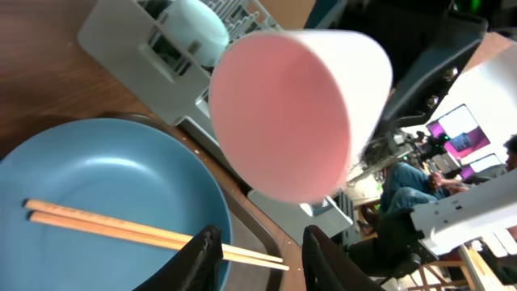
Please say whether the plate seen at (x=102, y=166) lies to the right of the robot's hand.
no
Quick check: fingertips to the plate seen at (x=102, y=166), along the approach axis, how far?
6.2 inches
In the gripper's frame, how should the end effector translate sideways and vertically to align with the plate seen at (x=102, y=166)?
6.2 inches left; 2.4 inches down
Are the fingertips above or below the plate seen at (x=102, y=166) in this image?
below
